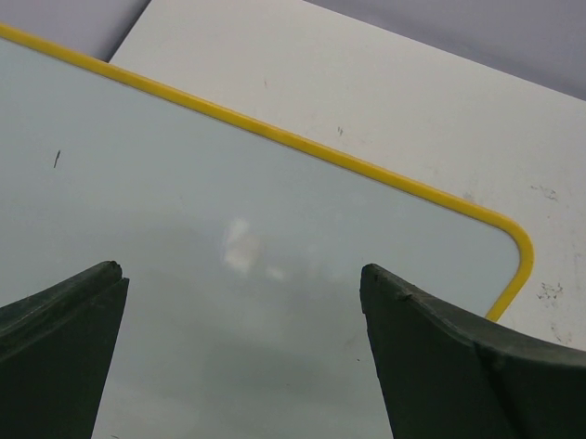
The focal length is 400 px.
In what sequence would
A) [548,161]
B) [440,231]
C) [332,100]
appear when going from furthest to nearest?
[548,161]
[332,100]
[440,231]

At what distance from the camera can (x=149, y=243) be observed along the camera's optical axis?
0.709 ft

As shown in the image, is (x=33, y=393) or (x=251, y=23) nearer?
(x=33, y=393)

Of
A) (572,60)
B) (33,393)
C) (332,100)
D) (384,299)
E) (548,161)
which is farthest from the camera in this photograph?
(572,60)

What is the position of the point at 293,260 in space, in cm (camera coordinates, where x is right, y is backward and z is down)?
(-0.1, -21.1, 2.1)

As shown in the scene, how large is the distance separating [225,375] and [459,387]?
191 millimetres

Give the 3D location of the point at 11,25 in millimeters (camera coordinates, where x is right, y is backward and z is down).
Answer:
(-247, -330, -171)

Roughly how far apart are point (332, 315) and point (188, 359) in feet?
0.31

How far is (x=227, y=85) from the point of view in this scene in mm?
509

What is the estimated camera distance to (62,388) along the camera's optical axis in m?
0.10

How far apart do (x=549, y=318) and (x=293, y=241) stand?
397 mm

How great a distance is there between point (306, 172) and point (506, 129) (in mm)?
504

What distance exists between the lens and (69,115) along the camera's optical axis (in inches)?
7.72

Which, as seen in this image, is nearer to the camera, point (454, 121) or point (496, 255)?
point (496, 255)

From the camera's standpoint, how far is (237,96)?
50.5cm

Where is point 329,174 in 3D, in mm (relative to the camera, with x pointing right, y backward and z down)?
(17, -194, -22)

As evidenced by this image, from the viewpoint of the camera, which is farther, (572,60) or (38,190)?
(572,60)

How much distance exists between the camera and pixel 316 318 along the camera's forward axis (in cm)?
22.2

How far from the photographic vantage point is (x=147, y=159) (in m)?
0.20

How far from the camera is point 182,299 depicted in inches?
8.91

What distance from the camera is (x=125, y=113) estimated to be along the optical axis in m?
0.19

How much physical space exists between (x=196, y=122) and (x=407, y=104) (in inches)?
17.42

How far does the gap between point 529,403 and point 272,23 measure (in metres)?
0.61
